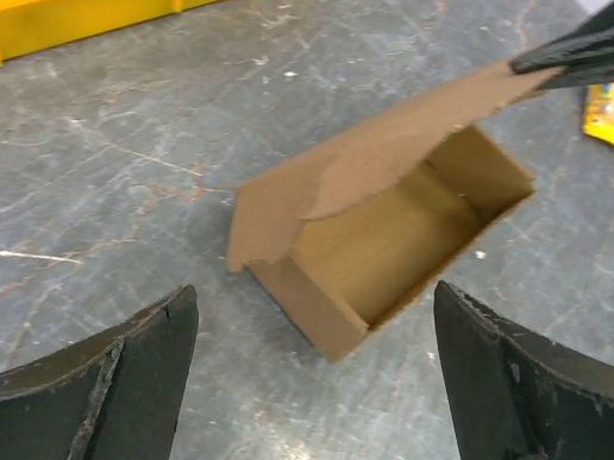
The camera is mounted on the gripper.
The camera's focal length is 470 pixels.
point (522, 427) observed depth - 8 centimeters
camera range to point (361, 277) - 30 centimeters
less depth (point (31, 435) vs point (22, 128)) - point (31, 435)
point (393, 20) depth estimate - 45 centimeters
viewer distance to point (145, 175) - 29 centimeters
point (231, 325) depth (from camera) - 26 centimeters
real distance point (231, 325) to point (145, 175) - 11 centimeters
